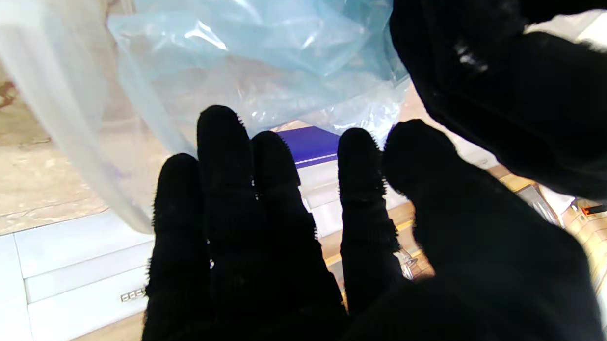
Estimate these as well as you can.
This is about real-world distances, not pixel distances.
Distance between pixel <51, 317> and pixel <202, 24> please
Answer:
35.4 cm
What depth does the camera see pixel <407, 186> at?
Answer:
7.7 cm
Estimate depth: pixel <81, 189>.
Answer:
24.5 cm
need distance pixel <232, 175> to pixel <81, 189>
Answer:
24.0 cm
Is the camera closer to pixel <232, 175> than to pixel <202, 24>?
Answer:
yes
